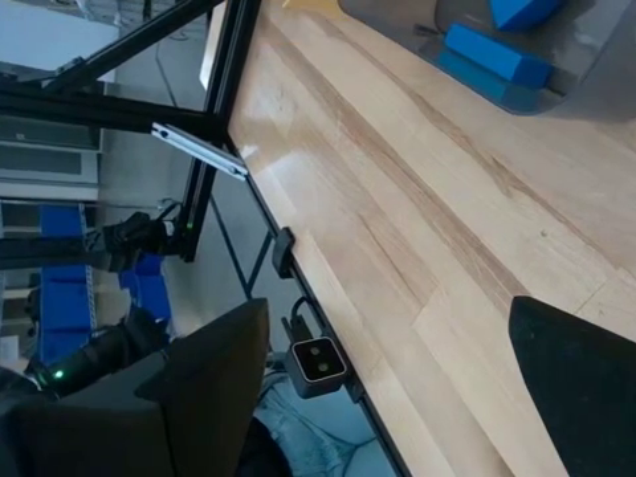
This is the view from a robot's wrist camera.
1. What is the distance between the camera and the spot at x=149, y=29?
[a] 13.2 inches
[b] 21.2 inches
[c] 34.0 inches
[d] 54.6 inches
[b] 21.2 inches
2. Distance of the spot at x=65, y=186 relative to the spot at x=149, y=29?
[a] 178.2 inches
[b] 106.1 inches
[a] 178.2 inches
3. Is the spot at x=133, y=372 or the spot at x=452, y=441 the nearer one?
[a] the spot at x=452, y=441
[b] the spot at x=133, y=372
[b] the spot at x=133, y=372
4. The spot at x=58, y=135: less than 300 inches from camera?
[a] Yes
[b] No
[a] Yes
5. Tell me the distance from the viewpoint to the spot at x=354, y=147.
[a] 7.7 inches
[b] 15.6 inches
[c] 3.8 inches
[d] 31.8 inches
[b] 15.6 inches
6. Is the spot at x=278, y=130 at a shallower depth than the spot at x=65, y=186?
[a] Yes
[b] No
[a] Yes
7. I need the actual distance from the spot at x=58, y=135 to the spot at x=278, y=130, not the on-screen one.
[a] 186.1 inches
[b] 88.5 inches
[a] 186.1 inches
